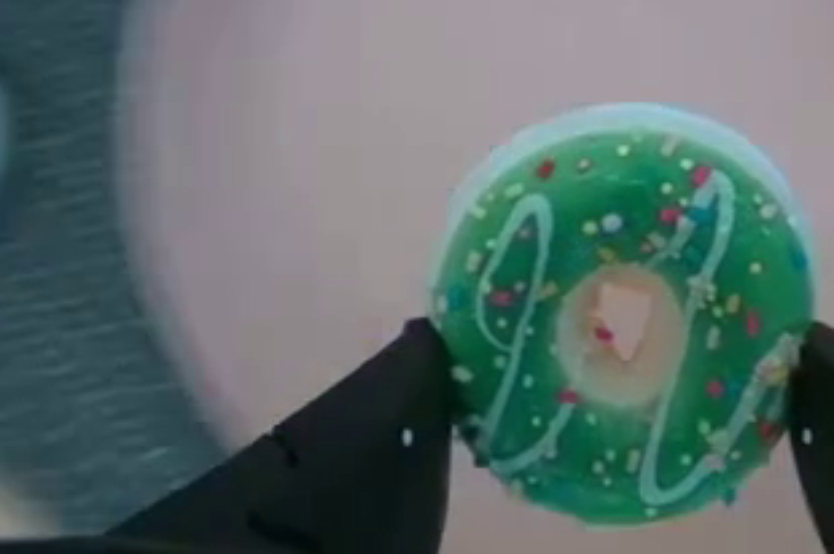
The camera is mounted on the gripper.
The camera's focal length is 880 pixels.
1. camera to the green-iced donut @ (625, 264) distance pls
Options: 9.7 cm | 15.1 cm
9.7 cm
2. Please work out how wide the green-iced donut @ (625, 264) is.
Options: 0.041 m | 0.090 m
0.041 m
